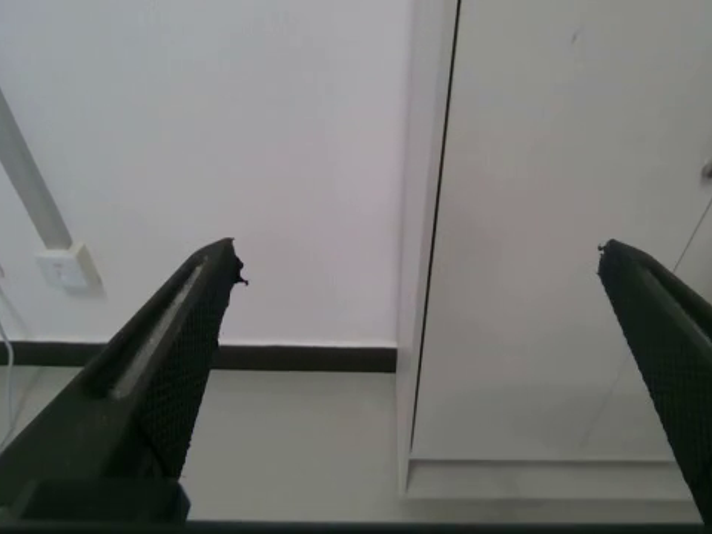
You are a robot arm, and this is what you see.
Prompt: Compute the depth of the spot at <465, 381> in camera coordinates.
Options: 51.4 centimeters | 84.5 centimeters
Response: 51.4 centimeters

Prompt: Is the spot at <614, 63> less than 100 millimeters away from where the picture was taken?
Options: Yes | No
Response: No

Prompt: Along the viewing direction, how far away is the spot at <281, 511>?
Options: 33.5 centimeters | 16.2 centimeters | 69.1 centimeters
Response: 69.1 centimeters

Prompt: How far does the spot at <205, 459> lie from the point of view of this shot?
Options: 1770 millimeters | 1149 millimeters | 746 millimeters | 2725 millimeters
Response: 746 millimeters

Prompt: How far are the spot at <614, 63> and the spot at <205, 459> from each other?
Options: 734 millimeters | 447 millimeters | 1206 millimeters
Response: 734 millimeters

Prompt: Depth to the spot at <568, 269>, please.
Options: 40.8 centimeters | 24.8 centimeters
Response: 40.8 centimeters

